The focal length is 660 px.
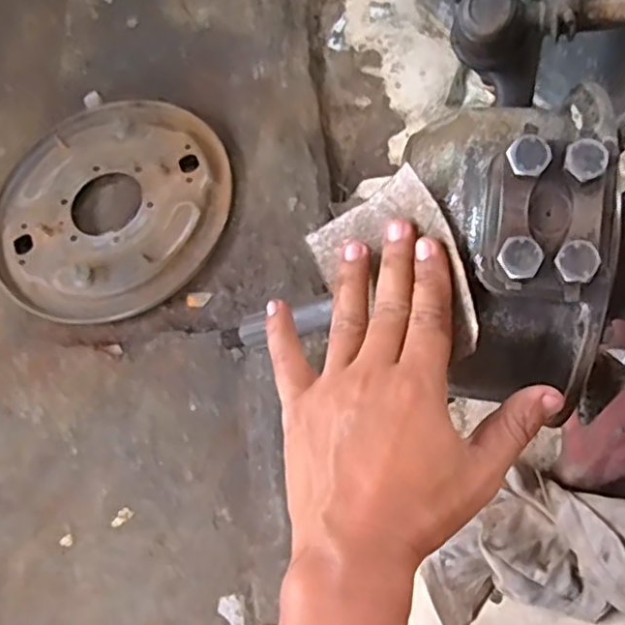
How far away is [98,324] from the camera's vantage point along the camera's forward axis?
777 millimetres

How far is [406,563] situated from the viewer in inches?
10.65

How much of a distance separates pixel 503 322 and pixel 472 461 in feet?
0.261

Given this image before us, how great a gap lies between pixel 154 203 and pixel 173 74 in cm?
20.5

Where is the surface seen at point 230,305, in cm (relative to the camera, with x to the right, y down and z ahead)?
(-8.8, -0.6, 75.3)

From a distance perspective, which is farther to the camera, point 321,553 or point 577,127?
point 577,127

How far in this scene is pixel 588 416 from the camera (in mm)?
634

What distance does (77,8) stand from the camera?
0.994 metres

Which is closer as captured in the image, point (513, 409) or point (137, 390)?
point (513, 409)

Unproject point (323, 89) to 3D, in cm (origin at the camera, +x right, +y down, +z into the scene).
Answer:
(1.8, -28.4, 87.5)

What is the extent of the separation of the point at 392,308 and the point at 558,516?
0.353m

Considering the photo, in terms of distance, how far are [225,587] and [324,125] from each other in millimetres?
549

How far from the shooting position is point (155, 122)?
2.827 ft

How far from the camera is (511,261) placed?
11.12 inches

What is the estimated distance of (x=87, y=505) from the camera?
27.15 inches

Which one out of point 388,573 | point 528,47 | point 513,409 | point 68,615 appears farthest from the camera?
point 68,615

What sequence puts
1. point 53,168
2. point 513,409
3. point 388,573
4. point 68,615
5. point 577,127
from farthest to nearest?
point 53,168
point 68,615
point 577,127
point 513,409
point 388,573

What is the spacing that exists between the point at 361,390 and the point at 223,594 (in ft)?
1.370

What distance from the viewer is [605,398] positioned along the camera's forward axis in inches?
24.82

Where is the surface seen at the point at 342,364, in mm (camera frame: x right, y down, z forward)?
(15, 25, 314)

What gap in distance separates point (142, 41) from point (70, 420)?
1.711 feet

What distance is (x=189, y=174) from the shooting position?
0.826m

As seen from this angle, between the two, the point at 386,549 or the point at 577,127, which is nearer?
the point at 386,549
